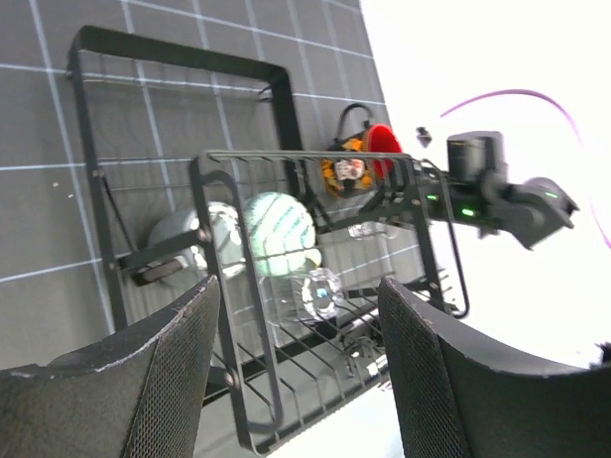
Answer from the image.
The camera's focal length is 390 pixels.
depth to point (547, 187): 18.3 inches
distance from camera to point (498, 292): 34.0 inches
depth order point (173, 185) vs point (339, 125) - farther: point (339, 125)
point (238, 123) depth from viewpoint: 23.3 inches
point (290, 348) range from camera: 22.8 inches
point (160, 273) distance from lens: 15.9 inches
true distance point (173, 185) to point (290, 348): 11.3 inches
